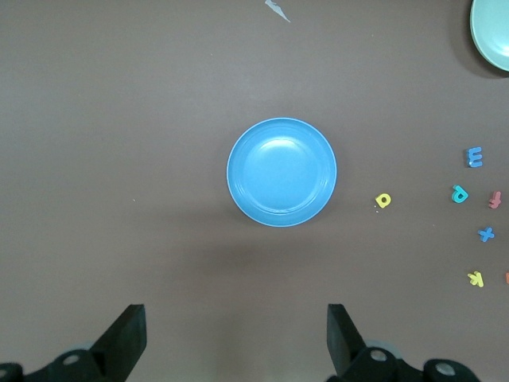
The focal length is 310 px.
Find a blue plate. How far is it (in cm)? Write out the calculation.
Pixel: (281, 170)
Endpoints: (227, 172), (336, 172)
Size in the image = 336 - 227 = 109 px
Physical size ≈ 19.6 cm
Distance from the camera = focal length × physical size / size in the image = 310 × 19.6 / 109 = 55.7 cm
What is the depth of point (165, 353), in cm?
64.2
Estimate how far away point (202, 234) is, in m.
0.60
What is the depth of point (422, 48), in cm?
54.3
